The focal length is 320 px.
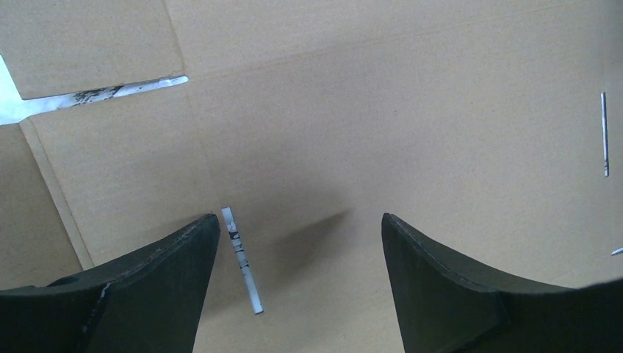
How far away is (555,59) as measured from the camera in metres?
0.20

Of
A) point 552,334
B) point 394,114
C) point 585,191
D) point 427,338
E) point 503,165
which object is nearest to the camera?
point 552,334

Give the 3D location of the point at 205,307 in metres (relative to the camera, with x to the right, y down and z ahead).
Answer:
(-0.055, 0.063, 0.158)

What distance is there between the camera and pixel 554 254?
22.3 cm

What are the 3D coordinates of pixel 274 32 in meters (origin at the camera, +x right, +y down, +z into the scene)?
(-0.019, -0.070, 0.150)

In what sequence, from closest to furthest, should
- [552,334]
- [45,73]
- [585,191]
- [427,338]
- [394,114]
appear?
[552,334]
[427,338]
[45,73]
[394,114]
[585,191]

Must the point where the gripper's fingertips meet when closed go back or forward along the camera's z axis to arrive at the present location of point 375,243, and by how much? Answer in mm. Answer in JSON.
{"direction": "forward", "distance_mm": 31}

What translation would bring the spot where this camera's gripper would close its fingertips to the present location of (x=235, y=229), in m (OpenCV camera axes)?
(-0.032, 0.006, 0.008)

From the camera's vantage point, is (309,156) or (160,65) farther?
(309,156)

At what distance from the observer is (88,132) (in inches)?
5.28

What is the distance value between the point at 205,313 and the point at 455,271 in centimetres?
12.7

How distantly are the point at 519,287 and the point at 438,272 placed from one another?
21 mm

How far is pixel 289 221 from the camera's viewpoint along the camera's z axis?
16.5cm

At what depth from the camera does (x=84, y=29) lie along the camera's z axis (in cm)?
12.9

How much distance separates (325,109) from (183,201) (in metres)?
0.08

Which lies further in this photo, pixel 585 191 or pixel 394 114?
pixel 585 191

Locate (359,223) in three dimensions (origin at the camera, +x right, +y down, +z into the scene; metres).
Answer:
(0.025, 0.024, 0.176)

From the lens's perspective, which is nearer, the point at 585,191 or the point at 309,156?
the point at 309,156

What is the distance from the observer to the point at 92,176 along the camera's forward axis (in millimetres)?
137

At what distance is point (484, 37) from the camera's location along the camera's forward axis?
0.18 m

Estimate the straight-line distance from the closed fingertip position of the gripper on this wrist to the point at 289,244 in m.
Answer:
0.02

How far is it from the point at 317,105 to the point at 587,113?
191 mm

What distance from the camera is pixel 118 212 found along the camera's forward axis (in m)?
0.14

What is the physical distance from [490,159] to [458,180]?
2.6 cm

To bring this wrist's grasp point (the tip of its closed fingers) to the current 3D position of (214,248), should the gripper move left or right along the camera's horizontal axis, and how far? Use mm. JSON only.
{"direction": "left", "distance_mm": 37}

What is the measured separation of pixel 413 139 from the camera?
17.8 centimetres

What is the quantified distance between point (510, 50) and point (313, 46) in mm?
123
